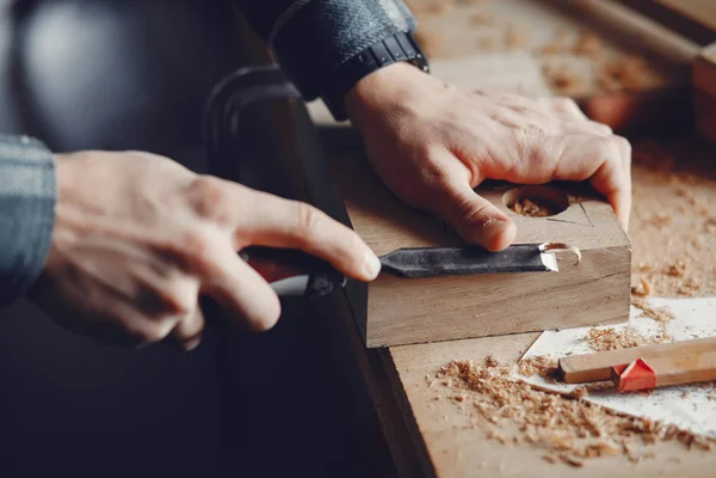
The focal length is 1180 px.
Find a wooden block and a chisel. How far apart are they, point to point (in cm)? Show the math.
Wooden block: at (486, 290), depth ≈ 67.4 cm
Chisel: at (400, 264), depth ≈ 65.2 cm
Difference across the image ≈ 5.2 cm
Depth difference = 67.4 - 65.2 = 2.2 cm
Distance = √(difference across the image² + depth difference²) = √(5.2² + 2.2²) = 5.6 cm
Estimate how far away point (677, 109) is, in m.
0.897
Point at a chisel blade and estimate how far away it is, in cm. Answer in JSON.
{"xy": [471, 259], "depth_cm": 66.0}
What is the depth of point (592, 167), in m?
0.723
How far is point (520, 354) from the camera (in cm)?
67.3
